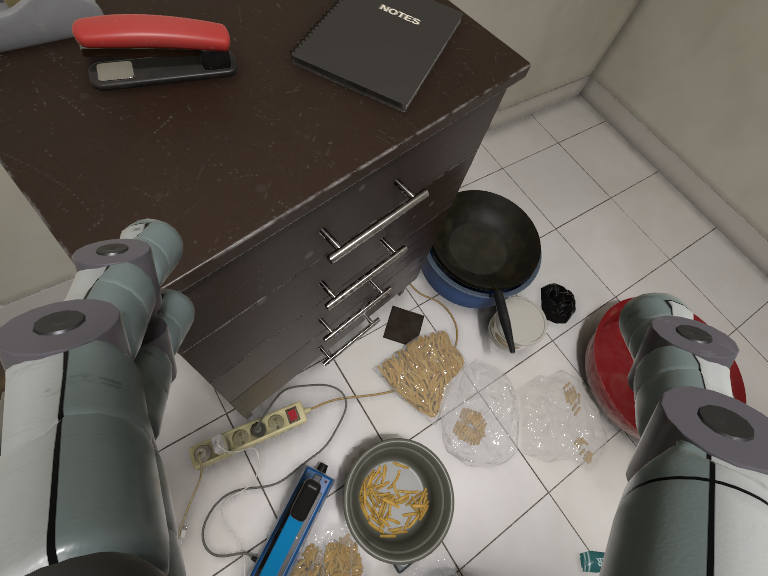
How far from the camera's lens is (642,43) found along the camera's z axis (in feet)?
4.97

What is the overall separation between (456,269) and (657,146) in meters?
1.07

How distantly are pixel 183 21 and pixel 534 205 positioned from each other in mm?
1298

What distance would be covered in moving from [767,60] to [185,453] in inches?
77.73

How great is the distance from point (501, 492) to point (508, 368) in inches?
12.94

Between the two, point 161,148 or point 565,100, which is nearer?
point 161,148

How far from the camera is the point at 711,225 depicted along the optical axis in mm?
1573

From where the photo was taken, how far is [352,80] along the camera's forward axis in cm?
47.9

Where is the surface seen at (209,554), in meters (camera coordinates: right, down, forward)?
(-0.384, 0.586, 0.914)

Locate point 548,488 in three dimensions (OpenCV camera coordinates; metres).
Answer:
(0.427, 0.520, 1.077)

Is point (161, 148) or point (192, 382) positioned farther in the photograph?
point (192, 382)

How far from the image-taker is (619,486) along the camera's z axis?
1105 mm

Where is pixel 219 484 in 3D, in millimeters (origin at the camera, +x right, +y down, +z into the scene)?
(-386, 461, 974)

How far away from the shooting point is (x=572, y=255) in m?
1.42

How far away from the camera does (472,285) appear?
3.803 ft

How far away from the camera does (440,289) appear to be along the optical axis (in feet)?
4.07

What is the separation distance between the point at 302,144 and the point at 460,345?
0.89 metres

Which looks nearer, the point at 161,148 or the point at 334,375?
the point at 161,148

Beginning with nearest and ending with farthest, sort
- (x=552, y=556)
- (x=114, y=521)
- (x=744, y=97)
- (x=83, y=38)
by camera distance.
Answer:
(x=114, y=521), (x=83, y=38), (x=552, y=556), (x=744, y=97)

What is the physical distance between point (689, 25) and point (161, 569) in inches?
75.20

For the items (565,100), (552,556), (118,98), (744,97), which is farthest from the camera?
(565,100)

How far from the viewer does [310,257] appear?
546 mm

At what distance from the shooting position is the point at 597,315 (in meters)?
1.33
